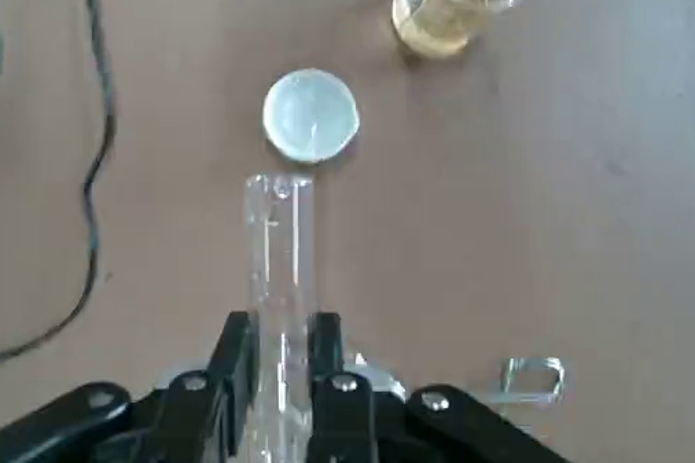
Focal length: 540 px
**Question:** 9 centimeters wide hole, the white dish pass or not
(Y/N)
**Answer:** Y

